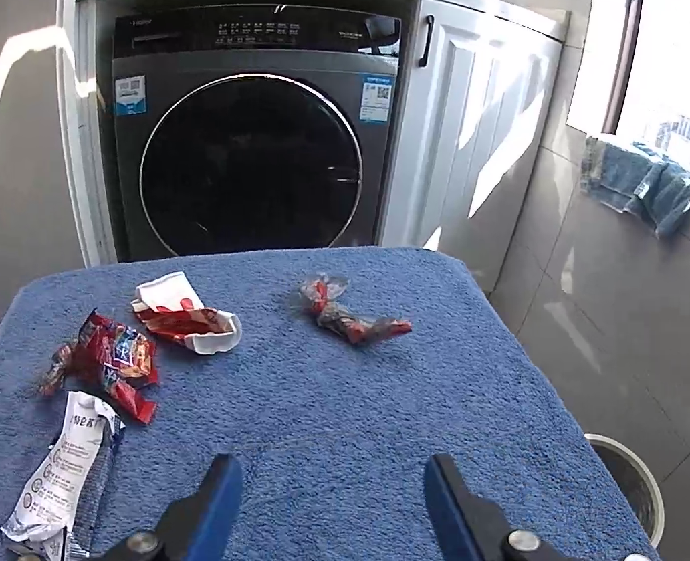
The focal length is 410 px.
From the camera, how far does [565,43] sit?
0.825 meters

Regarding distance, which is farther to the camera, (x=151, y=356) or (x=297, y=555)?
(x=151, y=356)

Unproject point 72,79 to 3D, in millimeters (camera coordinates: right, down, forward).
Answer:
(-534, -440, 625)

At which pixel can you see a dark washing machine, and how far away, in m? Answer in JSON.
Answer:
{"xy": [253, 146], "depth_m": 0.809}

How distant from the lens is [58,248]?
75.3 centimetres

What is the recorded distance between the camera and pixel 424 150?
948 mm

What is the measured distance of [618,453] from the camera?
1.839 feet

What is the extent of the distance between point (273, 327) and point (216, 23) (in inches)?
25.76

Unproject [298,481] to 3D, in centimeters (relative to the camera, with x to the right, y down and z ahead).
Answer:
(-3.2, 13.9, 25.9)

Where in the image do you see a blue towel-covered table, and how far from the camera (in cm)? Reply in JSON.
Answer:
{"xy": [339, 440], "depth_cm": 29.5}

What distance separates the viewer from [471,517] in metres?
0.079

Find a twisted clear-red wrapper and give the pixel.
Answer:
[352,328]

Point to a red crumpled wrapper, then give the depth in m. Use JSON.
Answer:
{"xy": [105, 363], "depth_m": 0.276}

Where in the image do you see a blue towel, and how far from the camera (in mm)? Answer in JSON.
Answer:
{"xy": [647, 186], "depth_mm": 629}

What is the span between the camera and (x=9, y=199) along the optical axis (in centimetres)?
65.9

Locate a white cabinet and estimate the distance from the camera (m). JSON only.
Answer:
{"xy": [480, 126], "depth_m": 0.936}

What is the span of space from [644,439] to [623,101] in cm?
84.1

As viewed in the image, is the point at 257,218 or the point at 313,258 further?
the point at 257,218

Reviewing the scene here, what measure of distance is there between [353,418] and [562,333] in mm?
822

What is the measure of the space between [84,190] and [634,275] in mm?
1180

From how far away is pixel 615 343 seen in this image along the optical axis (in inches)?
29.68

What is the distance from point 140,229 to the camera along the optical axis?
85.6 centimetres

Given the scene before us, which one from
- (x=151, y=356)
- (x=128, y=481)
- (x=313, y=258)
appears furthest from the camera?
(x=313, y=258)
